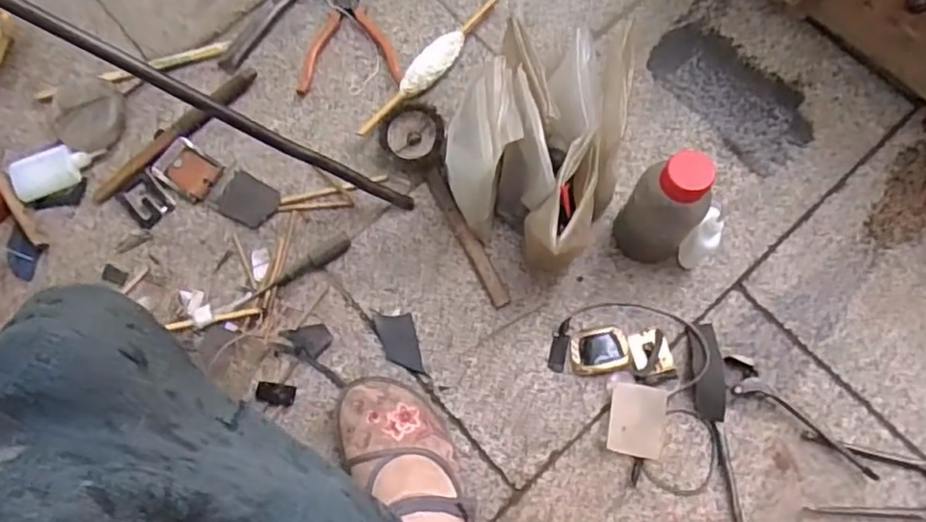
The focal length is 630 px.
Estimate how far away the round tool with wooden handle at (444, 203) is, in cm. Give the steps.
Opposite edges: (382, 120), (510, 301)
Physical span ≈ 23.2 cm
Span in pixels = √((510 - 382)² + (301 - 120)²) = 222 px
Distance from the camera = focal length × physical span / span in pixels = 630 × 23.2 / 222 = 65.8 cm
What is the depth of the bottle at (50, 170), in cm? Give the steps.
Opposite edges: (12, 185), (106, 149)
Physical span ≈ 11.1 cm
Span in pixels = √((106 - 12)² + (185 - 149)²) = 101 px
Distance from the camera = focal length × physical span / span in pixels = 630 × 11.1 / 101 = 69.2 cm
